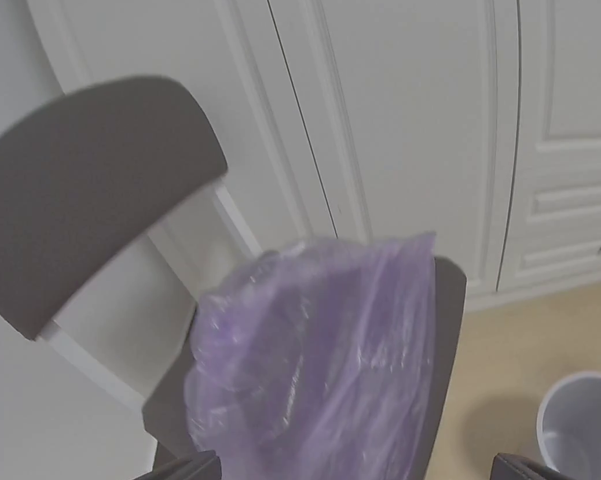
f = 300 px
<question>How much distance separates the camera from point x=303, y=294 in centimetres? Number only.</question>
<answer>30.2</answer>
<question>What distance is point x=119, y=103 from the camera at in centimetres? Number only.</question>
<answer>37.3</answer>
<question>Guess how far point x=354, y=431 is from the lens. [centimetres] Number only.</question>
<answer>21.2</answer>
